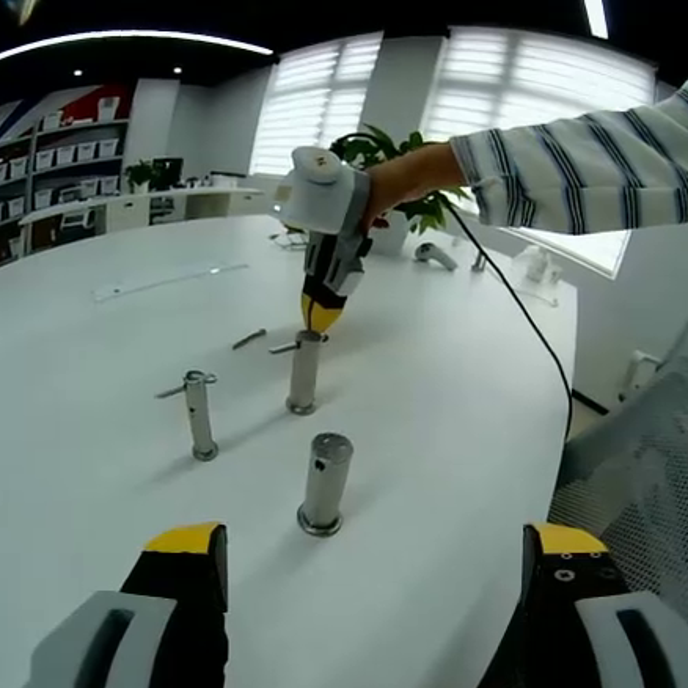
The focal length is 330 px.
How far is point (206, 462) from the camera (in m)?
0.199
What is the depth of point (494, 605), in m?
0.153
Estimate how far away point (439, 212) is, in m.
0.795
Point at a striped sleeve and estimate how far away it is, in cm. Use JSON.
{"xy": [583, 164], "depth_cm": 18.4}
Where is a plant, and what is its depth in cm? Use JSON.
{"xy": [363, 150], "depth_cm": 70.4}
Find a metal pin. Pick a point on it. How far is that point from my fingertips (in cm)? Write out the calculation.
Where the fingertips would meet: pixel (378, 539), depth ≈ 11.6 cm
Metal pin: pixel (321, 519), depth ≈ 17.4 cm
Forward = object depth - fingertip depth = 17.4 - 11.6 = 5.8 cm
Right of the fingertips ≈ -3.0 cm
Down from the fingertips ≈ 1.7 cm
Straight-line distance = sqrt(forward^2 + right^2 + down^2) = sqrt(5.8^2 + (-3.0)^2 + 1.7^2) = 6.7 cm
